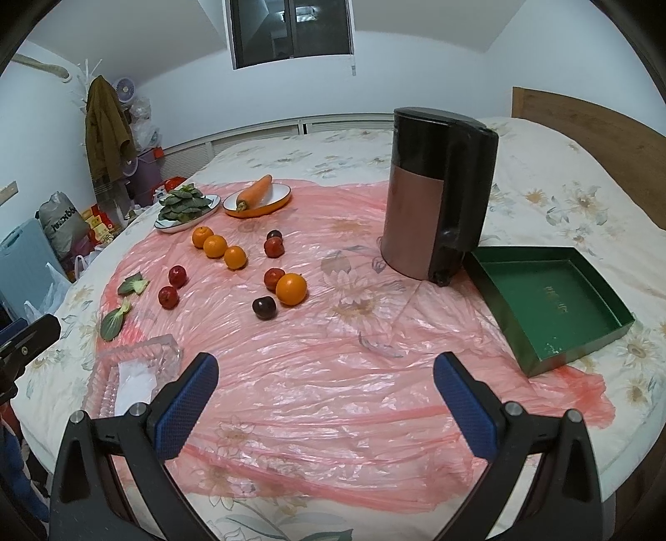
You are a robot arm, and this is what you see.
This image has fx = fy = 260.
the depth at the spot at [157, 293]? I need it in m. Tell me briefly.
It's roughly 0.358 m from the lens.
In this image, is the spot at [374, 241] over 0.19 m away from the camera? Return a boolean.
true
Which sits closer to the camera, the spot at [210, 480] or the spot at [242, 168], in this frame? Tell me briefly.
The spot at [210, 480] sits closer.
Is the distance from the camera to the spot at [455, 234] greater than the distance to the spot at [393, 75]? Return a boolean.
false
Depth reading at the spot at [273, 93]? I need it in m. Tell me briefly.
1.578 m or so.
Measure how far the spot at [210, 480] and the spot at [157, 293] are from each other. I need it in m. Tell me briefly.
Around 0.312 m, point to point.
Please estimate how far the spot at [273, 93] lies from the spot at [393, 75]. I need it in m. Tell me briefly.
Best guess: 0.941 m.
